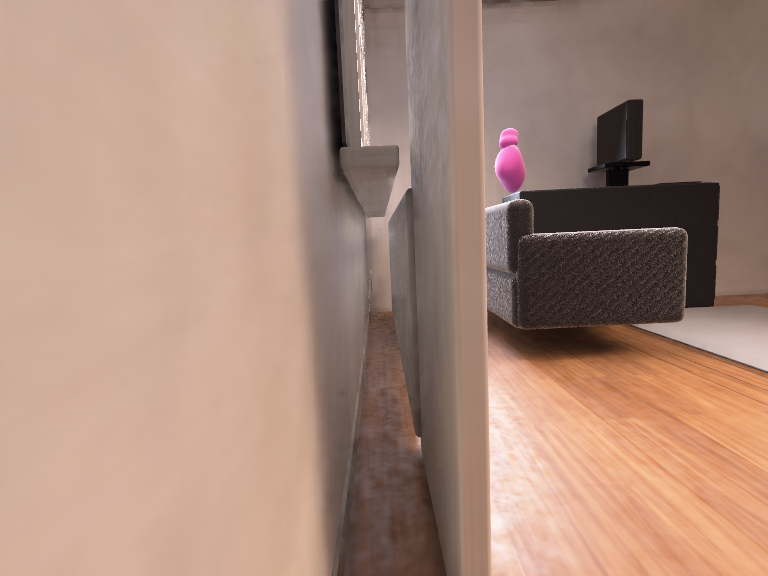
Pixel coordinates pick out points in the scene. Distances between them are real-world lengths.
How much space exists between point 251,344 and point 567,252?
2.061 m

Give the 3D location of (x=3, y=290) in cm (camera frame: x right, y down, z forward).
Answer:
(-11.6, 0.1, 12.8)

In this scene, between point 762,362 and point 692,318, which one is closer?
point 762,362

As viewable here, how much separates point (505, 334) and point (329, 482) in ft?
7.520

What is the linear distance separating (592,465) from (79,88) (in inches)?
56.45

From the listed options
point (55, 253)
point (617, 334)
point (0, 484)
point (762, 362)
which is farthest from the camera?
point (617, 334)

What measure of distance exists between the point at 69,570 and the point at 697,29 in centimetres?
520.8

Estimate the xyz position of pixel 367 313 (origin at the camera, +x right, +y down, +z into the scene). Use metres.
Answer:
(-0.128, 0.197, 3.255)

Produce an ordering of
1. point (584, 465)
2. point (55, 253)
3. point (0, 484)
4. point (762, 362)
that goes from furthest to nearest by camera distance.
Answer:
point (762, 362) → point (584, 465) → point (55, 253) → point (0, 484)

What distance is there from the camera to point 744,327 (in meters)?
2.701

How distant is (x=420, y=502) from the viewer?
1.105m

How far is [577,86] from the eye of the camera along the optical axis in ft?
12.431

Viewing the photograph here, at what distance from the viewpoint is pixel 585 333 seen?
2.811m

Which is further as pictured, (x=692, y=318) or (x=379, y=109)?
(x=379, y=109)

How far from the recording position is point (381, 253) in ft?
12.934

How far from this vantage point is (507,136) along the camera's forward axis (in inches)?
104.36

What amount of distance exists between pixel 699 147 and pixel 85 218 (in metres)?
4.938

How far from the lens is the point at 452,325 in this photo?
25.06 inches

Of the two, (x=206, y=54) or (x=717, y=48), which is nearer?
(x=206, y=54)

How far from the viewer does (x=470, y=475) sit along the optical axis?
2.108 feet

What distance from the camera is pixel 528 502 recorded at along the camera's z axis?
1.084m

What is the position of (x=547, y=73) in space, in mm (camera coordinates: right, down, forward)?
(1467, -1924, 3773)

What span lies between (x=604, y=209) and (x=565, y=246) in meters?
1.548
